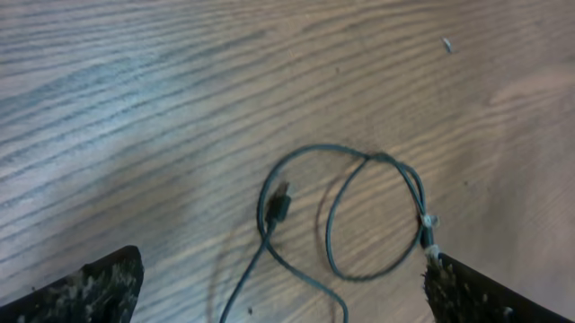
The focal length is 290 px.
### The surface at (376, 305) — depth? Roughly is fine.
about 25 cm

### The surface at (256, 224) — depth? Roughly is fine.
about 21 cm

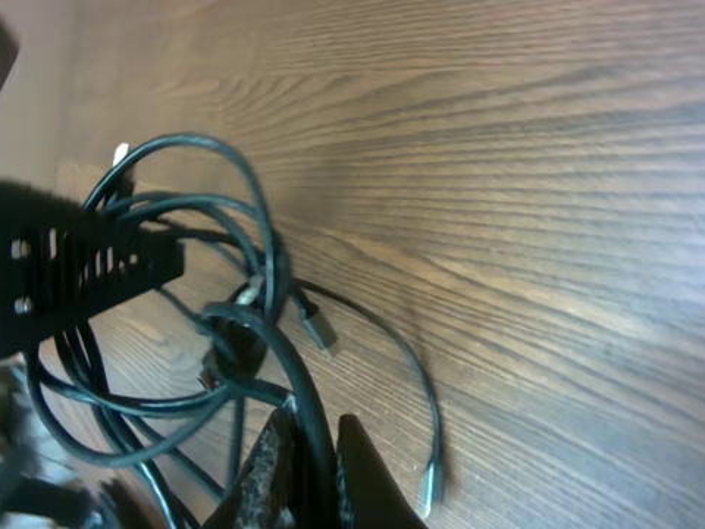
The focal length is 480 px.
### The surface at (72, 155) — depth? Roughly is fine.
about 76 cm

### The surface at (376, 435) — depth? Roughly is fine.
about 33 cm

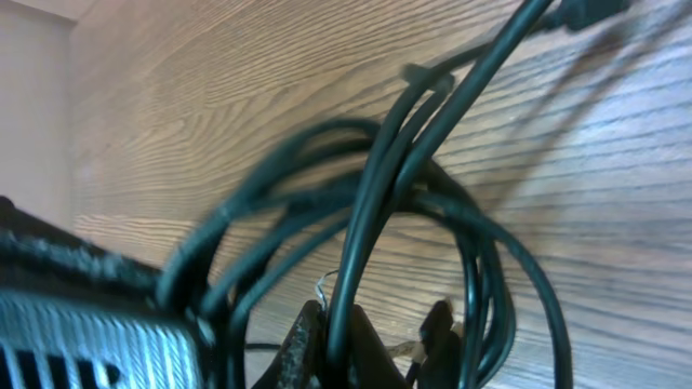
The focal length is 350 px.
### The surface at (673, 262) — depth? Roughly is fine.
about 15 cm

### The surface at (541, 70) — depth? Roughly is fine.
about 18 cm

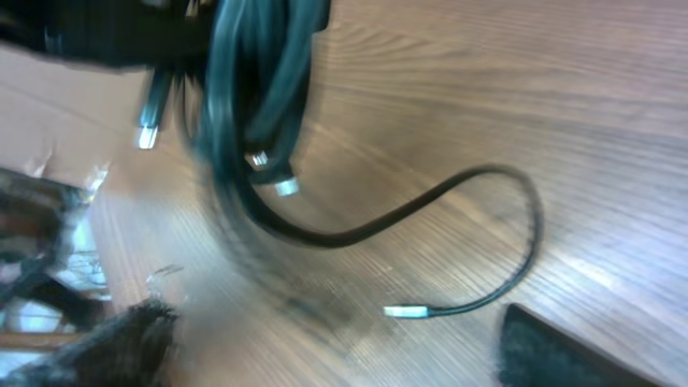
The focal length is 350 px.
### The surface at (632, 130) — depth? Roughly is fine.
about 23 cm

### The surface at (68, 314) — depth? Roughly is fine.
about 161 cm

